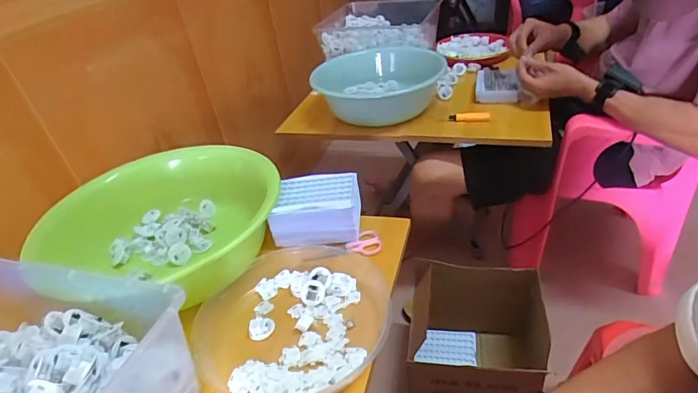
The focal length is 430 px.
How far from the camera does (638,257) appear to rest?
1.078 meters

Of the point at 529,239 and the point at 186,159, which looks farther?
the point at 529,239

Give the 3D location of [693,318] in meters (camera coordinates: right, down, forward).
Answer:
(0.238, 0.084, 0.291)

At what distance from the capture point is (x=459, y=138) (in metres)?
0.881

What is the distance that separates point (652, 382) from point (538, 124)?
0.690 meters

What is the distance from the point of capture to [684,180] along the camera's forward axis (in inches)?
39.35

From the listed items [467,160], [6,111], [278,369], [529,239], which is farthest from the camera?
[529,239]

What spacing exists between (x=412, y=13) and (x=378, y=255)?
2.968 feet

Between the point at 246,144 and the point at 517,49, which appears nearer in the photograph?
the point at 517,49

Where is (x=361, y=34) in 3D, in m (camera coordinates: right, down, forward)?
(0.034, -0.429, 1.179)

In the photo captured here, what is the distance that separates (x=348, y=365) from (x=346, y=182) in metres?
0.288

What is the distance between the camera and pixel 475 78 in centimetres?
115.7

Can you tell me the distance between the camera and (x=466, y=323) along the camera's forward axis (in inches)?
40.46

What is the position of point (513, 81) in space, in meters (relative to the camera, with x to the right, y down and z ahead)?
(0.390, -0.273, 1.038)

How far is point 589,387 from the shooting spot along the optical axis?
319 millimetres

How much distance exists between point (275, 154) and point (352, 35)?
2.119 feet

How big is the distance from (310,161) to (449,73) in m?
0.787

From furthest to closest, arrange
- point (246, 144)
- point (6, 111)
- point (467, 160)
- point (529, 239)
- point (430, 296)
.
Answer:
point (246, 144), point (529, 239), point (430, 296), point (467, 160), point (6, 111)

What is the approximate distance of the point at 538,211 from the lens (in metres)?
1.041

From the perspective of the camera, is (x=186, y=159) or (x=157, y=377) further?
(x=186, y=159)

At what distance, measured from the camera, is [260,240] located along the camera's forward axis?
691 millimetres

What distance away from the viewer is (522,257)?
3.674 feet

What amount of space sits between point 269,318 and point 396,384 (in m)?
0.557
